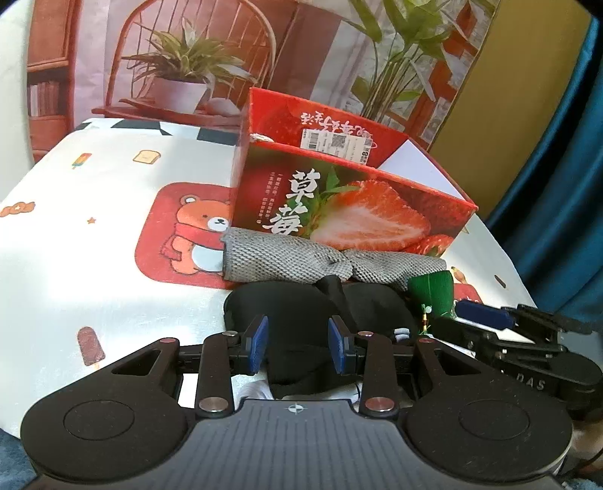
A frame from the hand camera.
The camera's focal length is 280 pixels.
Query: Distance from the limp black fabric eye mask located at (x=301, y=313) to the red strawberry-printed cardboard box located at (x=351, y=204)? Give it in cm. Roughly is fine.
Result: 12 centimetres
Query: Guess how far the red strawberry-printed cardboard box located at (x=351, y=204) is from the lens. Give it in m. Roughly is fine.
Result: 0.29 metres
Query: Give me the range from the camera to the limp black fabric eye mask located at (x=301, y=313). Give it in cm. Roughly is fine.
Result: 25 centimetres
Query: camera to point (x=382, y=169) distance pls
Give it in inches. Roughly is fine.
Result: 19 inches
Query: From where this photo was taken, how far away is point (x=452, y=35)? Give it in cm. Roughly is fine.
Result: 48 centimetres
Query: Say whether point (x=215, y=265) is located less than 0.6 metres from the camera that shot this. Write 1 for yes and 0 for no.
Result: 1
